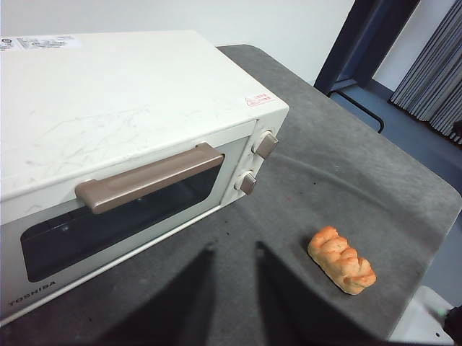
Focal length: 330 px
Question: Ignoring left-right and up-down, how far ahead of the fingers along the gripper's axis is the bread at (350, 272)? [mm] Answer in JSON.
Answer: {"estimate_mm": 284}

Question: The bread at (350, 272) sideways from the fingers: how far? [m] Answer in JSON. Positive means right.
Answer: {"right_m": 0.16}

